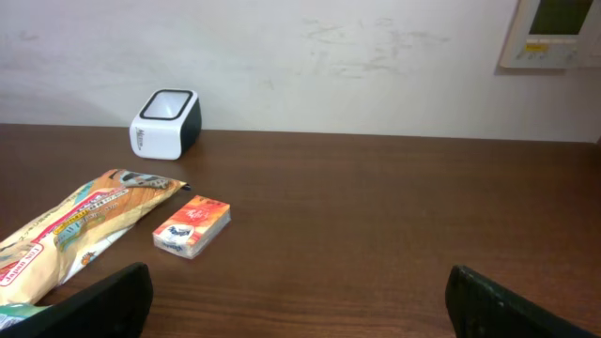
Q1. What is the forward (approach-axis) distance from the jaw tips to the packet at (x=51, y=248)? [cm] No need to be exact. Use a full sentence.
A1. The approach depth from the fingertips to the packet at (x=51, y=248) is about 15cm.

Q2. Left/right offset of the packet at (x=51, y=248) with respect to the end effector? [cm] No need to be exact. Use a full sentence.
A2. The lateral offset of the packet at (x=51, y=248) from the gripper fingertips is 23cm to the left.

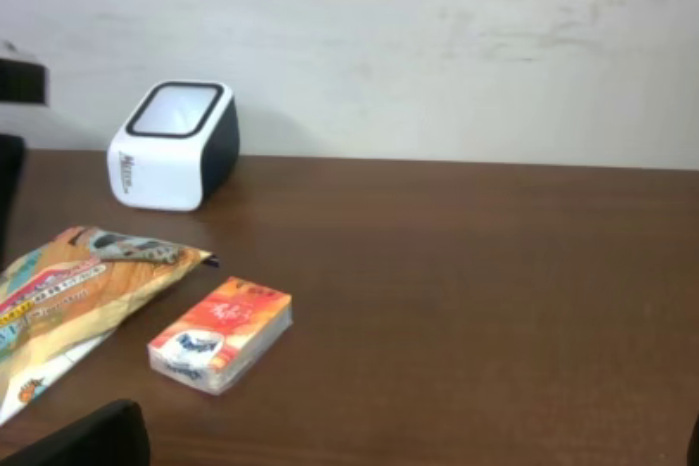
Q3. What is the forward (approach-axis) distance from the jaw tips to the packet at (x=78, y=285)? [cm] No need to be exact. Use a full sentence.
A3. The approach depth from the fingertips to the packet at (x=78, y=285) is about 22cm.

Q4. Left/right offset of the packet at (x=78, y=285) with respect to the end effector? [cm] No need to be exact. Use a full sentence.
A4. The lateral offset of the packet at (x=78, y=285) from the gripper fingertips is 21cm to the left.

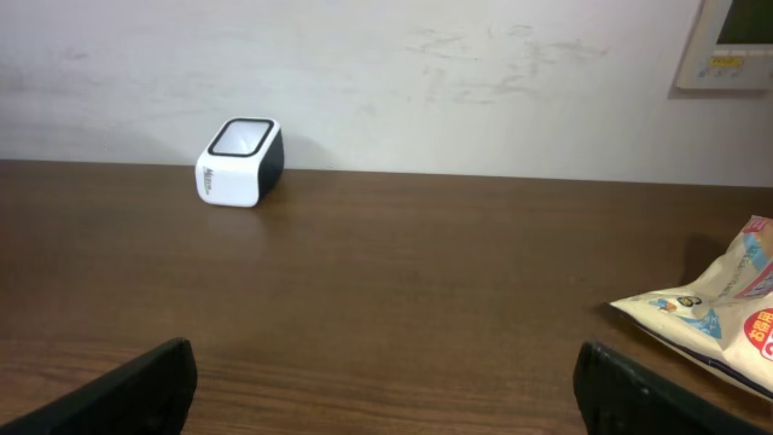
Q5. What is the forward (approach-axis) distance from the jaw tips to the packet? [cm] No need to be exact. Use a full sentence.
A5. The approach depth from the fingertips to the packet is about 17cm.

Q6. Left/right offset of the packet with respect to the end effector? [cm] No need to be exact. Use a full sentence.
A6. The lateral offset of the packet from the gripper fingertips is 25cm to the right.

